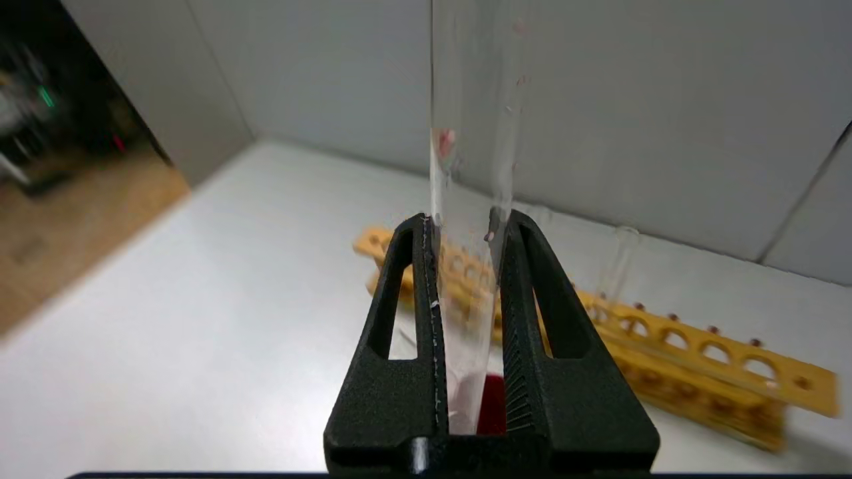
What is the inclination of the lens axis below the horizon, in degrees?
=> 44°
